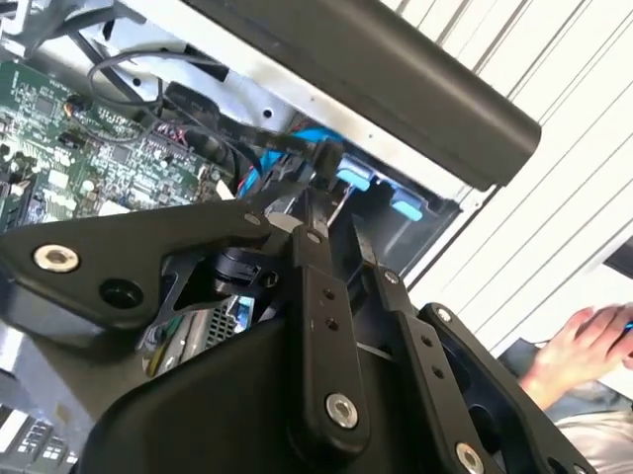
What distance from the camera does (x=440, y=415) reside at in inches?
2.86

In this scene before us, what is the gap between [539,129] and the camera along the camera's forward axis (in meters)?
0.170

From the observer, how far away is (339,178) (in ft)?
0.627

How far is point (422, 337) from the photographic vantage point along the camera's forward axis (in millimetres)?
96

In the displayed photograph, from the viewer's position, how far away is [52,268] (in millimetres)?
65

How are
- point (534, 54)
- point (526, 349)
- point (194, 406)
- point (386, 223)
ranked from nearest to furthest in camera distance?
point (194, 406) < point (386, 223) < point (534, 54) < point (526, 349)

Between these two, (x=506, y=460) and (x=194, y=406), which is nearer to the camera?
(x=194, y=406)

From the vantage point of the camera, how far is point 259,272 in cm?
11.0

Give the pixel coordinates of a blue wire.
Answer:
[309,134]

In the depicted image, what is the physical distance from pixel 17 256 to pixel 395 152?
138 mm

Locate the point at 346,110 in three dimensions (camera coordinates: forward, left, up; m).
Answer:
(0.157, -0.013, 0.050)

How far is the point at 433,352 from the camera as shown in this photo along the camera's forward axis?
0.091m

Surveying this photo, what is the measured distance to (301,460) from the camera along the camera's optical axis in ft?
0.205

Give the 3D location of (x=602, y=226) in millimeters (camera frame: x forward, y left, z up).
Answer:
(396, -294, 9)

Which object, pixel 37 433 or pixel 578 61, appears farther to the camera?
pixel 37 433

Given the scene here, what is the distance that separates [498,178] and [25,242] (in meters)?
0.171

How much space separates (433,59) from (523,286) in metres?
0.357

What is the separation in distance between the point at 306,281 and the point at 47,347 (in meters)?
0.052
